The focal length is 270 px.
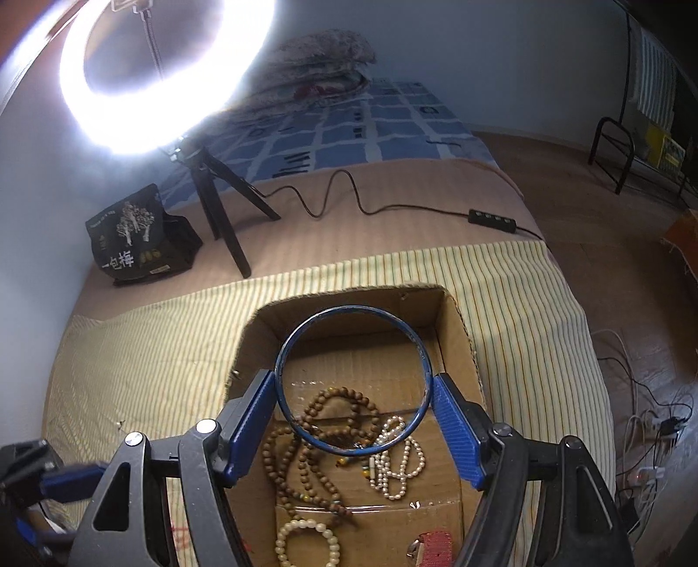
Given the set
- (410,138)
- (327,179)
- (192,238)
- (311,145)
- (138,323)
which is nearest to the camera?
(138,323)

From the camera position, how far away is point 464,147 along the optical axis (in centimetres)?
48.3

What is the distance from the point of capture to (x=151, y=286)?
0.367 m

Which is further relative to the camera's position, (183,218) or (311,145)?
(311,145)

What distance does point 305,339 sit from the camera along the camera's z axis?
10.02 inches

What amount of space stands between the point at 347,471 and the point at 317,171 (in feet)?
1.624

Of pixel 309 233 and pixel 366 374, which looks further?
pixel 309 233

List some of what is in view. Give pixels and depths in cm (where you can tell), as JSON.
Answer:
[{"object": "open cardboard box", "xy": [458, 332], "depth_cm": 18.6}, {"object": "bed", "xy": [393, 227], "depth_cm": 34.3}, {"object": "yellow striped cloth", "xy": [144, 349], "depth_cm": 29.2}, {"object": "thin blue bangle", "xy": [306, 332]}, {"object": "inline switch", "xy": [493, 217], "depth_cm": 31.4}, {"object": "black bag", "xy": [140, 236], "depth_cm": 32.0}]

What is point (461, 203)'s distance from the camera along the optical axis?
354mm

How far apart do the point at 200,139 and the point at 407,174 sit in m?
0.327

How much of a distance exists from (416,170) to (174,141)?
37.8 centimetres

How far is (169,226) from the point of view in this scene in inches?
12.48

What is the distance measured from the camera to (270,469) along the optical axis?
181 mm

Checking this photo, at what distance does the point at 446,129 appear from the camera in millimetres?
561

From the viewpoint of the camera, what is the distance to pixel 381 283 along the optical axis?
0.953ft

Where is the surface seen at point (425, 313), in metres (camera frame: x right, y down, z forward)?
(0.064, 0.010, 0.225)

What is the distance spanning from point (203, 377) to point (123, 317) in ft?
0.786

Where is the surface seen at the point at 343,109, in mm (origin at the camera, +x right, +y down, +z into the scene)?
(-26, -662, 748)
